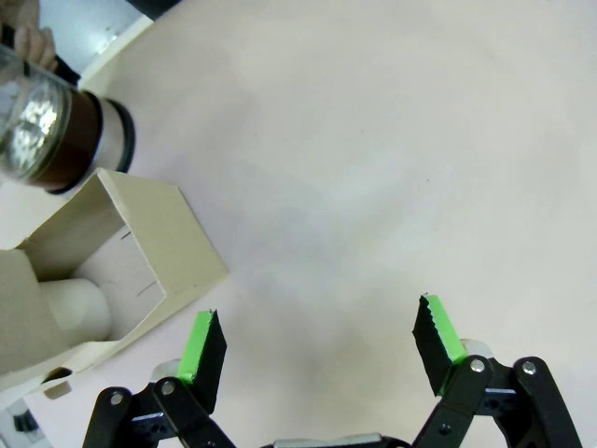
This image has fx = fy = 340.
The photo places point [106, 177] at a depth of 0.164 m.
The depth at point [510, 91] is 0.222 m.
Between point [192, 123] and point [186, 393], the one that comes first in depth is point [186, 393].
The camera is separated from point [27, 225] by 0.283 m.
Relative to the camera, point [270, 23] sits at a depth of 0.254 m.
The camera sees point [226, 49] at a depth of 0.259 m.
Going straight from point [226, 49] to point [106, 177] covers 0.163 m.
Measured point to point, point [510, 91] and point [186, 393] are 0.293 m apart.
